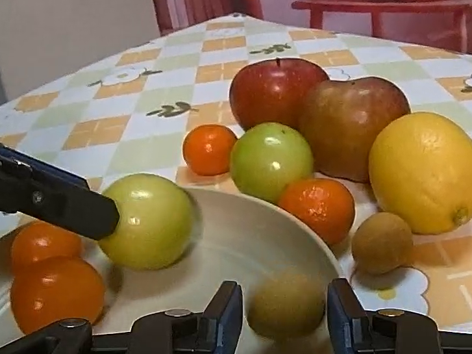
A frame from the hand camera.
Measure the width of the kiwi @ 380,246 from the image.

roughly 1.1 inches

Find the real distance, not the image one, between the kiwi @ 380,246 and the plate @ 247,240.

roughly 2.5 inches

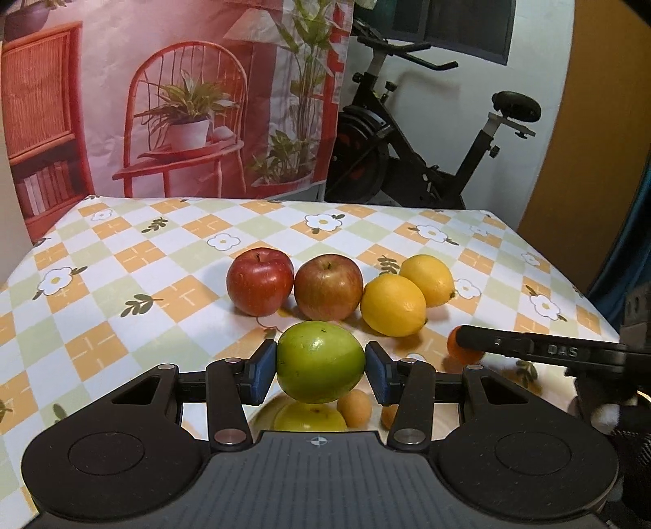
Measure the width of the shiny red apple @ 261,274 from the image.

roughly 2.3 inches

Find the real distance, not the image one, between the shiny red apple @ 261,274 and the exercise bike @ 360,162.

roughly 49.2 inches

